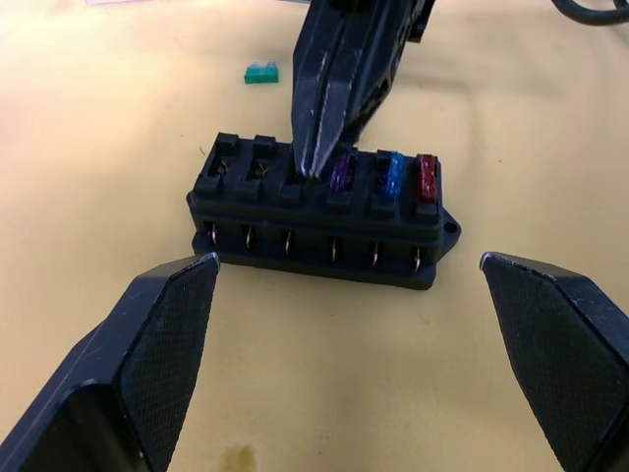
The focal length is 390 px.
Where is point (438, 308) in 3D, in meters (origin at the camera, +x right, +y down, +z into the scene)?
(0.045, 0.029, 0.140)

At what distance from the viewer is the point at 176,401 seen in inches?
2.90

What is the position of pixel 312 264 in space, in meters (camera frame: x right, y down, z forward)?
(-0.001, 0.013, 0.144)

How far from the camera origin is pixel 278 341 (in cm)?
13.6

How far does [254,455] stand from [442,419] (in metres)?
0.059

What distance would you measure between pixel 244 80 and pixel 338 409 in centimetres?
18.5

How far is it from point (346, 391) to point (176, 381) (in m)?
0.067

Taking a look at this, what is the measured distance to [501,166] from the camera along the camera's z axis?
176 millimetres

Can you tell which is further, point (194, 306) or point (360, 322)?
point (360, 322)

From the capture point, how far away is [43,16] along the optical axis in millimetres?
282

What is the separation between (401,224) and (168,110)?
152 mm

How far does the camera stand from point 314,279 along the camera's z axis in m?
0.151

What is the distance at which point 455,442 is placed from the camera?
0.374 feet

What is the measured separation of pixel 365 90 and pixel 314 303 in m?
0.076

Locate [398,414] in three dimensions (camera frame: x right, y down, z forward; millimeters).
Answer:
(26, 58, 120)

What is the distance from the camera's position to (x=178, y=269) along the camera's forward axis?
8.1 cm

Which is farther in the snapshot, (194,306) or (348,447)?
(348,447)

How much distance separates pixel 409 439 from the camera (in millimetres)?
116

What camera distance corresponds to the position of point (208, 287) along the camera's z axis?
0.094m

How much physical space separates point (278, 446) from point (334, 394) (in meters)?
0.023
